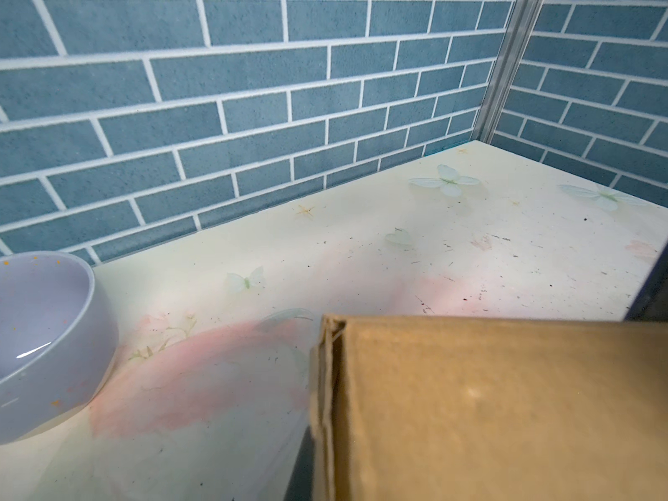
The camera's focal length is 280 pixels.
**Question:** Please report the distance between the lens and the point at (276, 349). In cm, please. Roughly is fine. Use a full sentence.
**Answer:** Relative to the camera, the point at (276, 349) sits at a depth of 24 cm.

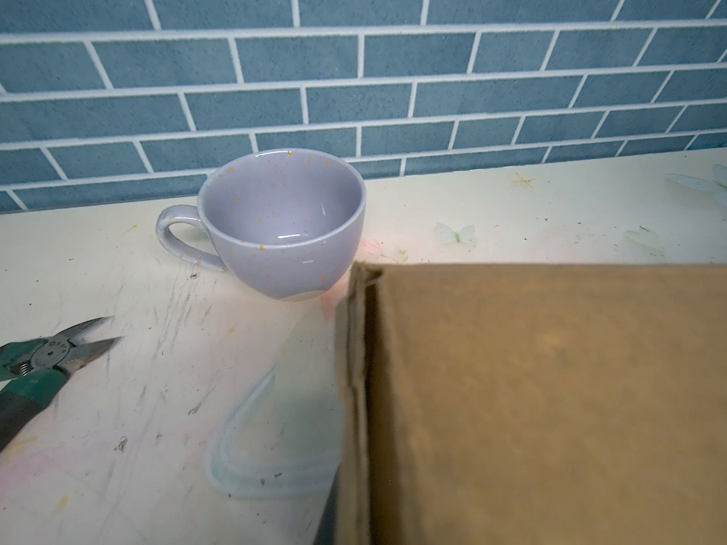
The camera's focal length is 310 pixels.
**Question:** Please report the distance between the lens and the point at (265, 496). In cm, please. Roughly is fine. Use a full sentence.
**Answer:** Relative to the camera, the point at (265, 496) sits at a depth of 16 cm.

